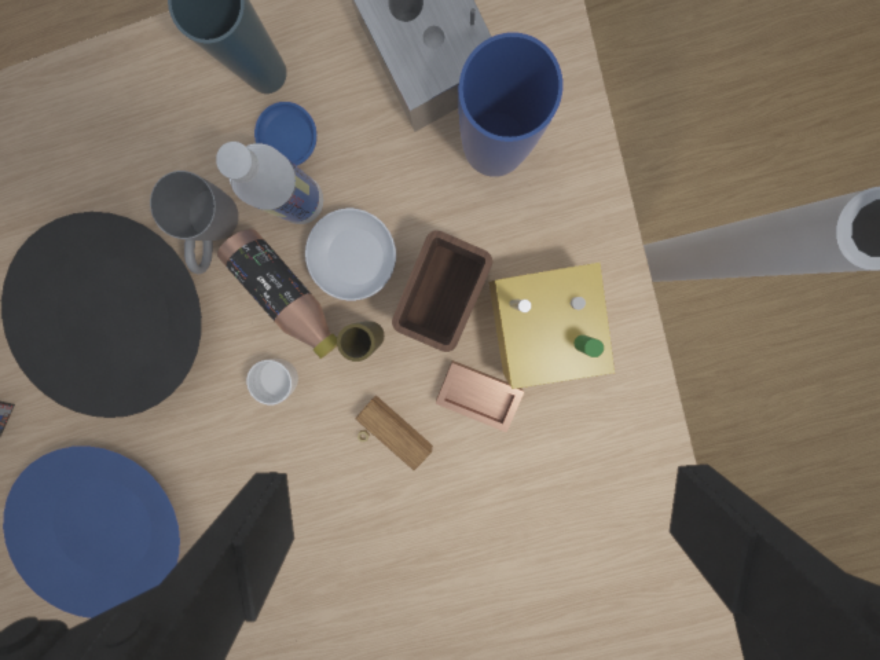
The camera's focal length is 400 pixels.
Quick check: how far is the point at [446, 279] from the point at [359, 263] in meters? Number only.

0.10

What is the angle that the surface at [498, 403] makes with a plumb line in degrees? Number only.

89

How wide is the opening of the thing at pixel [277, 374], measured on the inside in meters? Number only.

0.05

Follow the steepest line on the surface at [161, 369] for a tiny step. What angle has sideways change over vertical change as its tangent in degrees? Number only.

71

